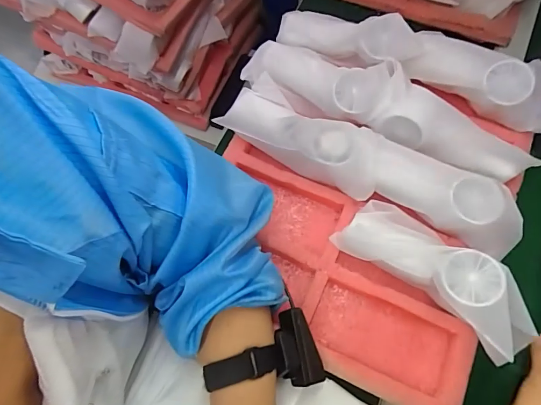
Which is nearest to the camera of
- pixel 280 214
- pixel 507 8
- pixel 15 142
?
pixel 15 142

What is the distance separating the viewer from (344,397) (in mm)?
372

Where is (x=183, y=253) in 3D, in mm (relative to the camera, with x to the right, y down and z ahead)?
(-74, 43, 315)

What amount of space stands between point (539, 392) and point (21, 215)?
41.7 cm

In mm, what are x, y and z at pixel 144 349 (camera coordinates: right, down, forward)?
(-129, 152, 384)

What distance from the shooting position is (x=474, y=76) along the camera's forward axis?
0.450 meters

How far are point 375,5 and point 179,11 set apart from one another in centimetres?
31.7

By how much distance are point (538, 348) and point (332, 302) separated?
20.1 centimetres

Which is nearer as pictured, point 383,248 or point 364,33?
point 383,248

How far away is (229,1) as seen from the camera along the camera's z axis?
0.749 meters

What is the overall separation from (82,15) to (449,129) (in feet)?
2.097

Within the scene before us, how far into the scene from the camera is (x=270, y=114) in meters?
0.442

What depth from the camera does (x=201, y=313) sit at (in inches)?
12.51

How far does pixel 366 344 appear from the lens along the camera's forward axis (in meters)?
0.392

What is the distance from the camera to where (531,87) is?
0.423 m

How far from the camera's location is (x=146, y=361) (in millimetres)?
376

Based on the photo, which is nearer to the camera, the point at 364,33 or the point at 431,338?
the point at 431,338

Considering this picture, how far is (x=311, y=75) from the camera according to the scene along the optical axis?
46.4 centimetres

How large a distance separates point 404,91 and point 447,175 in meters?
0.115

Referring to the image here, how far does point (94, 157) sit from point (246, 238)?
0.487 ft

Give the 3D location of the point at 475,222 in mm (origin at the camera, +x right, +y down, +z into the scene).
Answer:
(208, 20, 379)

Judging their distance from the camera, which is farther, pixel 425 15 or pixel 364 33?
pixel 425 15

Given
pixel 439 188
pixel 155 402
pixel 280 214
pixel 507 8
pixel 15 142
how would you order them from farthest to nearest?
pixel 507 8
pixel 280 214
pixel 439 188
pixel 155 402
pixel 15 142
